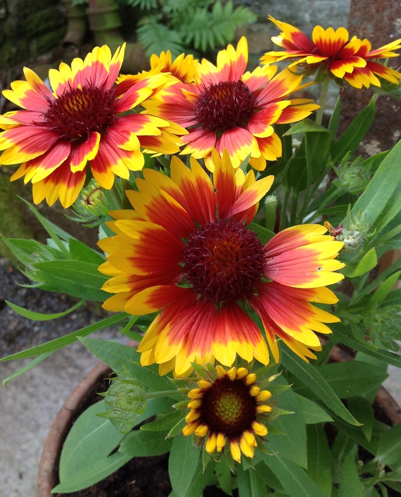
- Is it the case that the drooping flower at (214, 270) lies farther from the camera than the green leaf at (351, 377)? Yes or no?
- No
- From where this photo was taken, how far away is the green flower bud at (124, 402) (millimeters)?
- 221mm
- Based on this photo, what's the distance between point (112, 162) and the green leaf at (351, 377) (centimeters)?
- 13.8cm
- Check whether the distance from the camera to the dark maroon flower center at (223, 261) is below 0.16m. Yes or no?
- No
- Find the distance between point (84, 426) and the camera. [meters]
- 0.307m
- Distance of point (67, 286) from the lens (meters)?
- 0.248m
